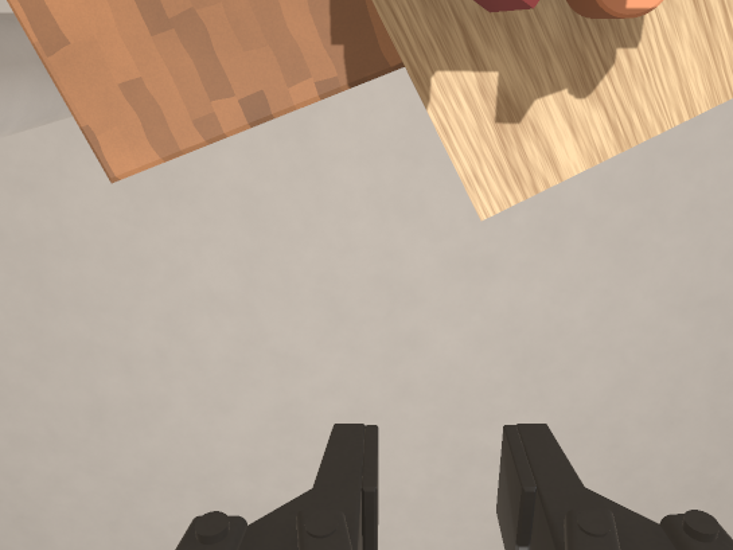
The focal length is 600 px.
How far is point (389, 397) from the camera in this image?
100.3 cm

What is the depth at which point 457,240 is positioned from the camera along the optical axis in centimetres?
88.9

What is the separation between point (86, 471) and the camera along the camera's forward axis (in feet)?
3.557

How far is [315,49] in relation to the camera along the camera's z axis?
0.205 m

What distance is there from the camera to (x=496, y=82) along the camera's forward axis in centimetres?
20.6

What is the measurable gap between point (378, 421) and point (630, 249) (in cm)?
49.3

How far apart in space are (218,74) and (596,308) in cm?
83.5

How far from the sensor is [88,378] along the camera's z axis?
100.8 cm

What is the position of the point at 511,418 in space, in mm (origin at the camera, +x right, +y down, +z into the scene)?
(248, 244, 1012)

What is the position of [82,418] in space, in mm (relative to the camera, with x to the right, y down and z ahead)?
(-476, 242, 1040)

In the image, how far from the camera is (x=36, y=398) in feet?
3.370

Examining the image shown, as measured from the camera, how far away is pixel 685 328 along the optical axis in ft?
3.062

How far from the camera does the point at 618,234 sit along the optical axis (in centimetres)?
87.6

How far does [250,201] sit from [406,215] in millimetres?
228

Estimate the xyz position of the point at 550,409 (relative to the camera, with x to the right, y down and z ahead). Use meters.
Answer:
(0.312, 0.226, 1.002)
